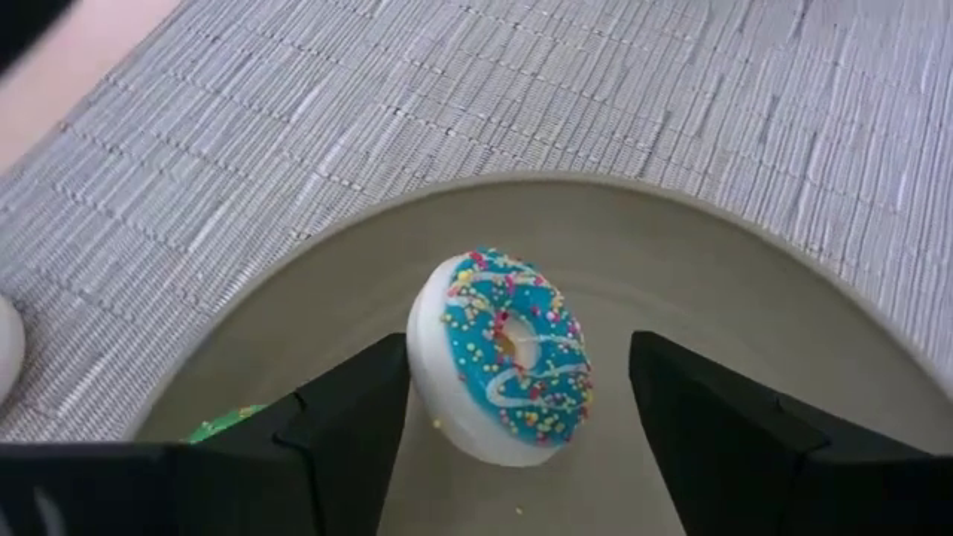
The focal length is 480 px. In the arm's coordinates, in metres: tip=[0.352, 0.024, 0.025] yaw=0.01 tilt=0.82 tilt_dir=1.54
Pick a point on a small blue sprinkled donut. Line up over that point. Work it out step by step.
Small blue sprinkled donut: at (507, 358)
Going straight down, the gripper lands at: (524, 357)
Gap right in the picture ~ -0.005 m
Gap up in the picture ~ -0.003 m
Picture right, in the arm's axes = (cos(yaw), sin(yaw)) = (cos(0.01), sin(0.01)) = (1.000, 0.010)
Picture up, in the arm's axes = (-sin(yaw), cos(yaw)) = (-0.010, 1.000)
Move = gap right * picture right + gap up * picture up = -0.005 * (1.000, 0.010) + (-0.003) * (-0.010, 1.000) = (-0.005, -0.003) m
New position = tip + move = (0.352, 0.024) + (-0.005, -0.003) = (0.347, 0.021) m
Distance to move = sqrt((-0.005)**2 + (-0.003)**2) = 0.006 m
Lined up before the move (within 0.02 m)? 0.006 < 0.02, so yes
